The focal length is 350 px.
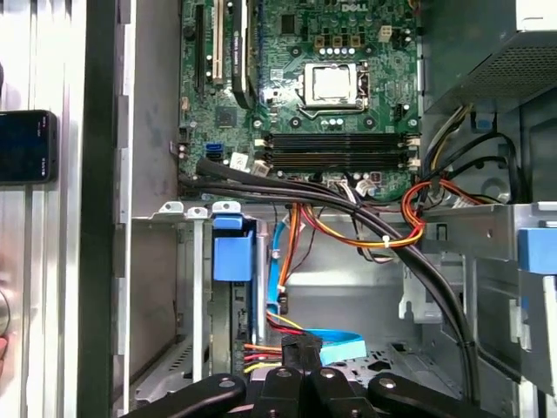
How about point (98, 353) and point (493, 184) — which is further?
point (493, 184)

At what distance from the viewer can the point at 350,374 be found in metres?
0.291

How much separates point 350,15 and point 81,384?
0.386 m

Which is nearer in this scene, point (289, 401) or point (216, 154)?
point (289, 401)

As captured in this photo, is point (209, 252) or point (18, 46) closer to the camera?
point (209, 252)

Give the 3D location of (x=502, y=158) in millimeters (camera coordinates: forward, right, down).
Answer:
(347, 228, -55)

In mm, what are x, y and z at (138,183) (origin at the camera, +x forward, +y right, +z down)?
(262, -107, -23)

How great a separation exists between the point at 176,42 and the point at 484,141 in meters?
0.334

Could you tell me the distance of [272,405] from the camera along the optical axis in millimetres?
90

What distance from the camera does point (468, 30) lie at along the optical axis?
0.865 feet

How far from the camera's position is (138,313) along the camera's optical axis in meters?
0.258

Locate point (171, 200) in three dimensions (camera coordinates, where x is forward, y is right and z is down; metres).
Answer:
(0.335, -0.105, -0.012)

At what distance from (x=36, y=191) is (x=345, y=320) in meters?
0.364

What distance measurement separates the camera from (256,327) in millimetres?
215

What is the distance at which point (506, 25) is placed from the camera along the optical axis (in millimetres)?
216

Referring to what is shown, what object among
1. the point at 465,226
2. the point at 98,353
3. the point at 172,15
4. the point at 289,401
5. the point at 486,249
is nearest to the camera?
the point at 289,401

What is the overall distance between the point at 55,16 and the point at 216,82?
0.693 ft

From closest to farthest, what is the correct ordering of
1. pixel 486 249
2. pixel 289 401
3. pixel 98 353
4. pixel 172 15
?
1. pixel 289 401
2. pixel 98 353
3. pixel 486 249
4. pixel 172 15

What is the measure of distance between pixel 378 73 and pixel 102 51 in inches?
10.19

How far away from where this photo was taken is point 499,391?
0.696ft

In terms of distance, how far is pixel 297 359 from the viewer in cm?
13.8

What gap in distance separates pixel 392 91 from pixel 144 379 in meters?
0.336

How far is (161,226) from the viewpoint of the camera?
1.038ft
